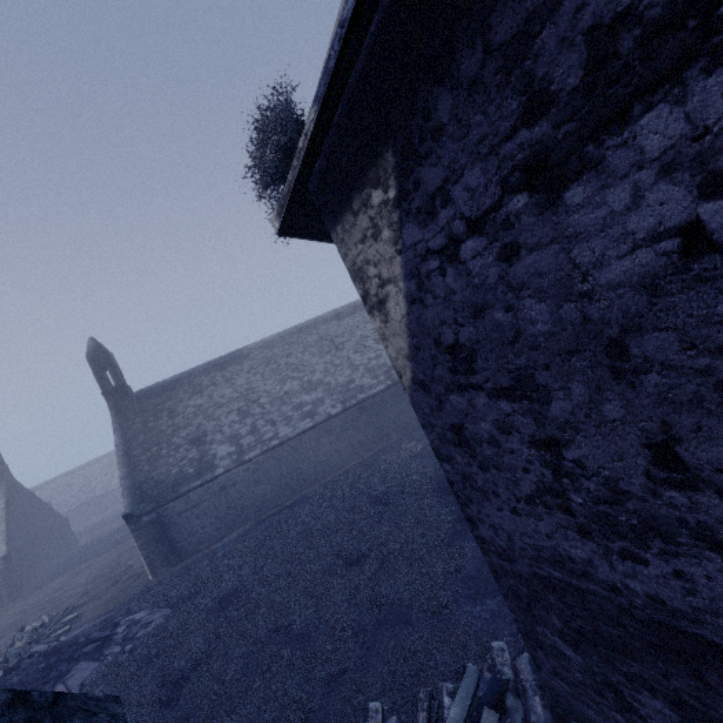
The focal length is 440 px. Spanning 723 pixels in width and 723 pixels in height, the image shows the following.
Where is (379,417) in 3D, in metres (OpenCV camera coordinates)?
(1.07, 3.24, 25.57)

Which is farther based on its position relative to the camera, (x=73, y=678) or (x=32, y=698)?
(x=73, y=678)

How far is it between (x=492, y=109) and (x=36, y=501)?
166 ft

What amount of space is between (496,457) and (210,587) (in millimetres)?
13881

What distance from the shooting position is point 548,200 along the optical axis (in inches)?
101

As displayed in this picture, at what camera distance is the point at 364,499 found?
1663 cm

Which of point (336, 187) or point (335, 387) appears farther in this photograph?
point (335, 387)

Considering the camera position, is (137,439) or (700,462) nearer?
(700,462)

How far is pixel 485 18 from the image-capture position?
243 centimetres

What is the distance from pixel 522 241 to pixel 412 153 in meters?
1.24

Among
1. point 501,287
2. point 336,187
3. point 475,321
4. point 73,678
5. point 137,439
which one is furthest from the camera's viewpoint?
point 137,439

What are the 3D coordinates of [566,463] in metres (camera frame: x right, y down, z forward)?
(1.61, 0.79, 3.43)

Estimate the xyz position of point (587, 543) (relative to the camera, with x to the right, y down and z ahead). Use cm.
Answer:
(187, 149, 362)

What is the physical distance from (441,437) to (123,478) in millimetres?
22106

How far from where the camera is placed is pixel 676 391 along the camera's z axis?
2.38m

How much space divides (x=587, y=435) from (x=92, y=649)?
17568mm

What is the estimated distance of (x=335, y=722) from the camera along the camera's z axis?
6851 millimetres

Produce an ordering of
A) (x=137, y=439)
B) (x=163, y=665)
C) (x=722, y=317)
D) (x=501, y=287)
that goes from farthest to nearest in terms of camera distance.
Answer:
(x=137, y=439)
(x=163, y=665)
(x=501, y=287)
(x=722, y=317)

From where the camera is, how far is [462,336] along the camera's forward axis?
3.94 m

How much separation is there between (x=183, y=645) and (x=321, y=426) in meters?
13.5

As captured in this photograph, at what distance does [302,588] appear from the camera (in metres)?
11.5

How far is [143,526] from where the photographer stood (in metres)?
20.9

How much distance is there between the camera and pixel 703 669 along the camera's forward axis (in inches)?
123
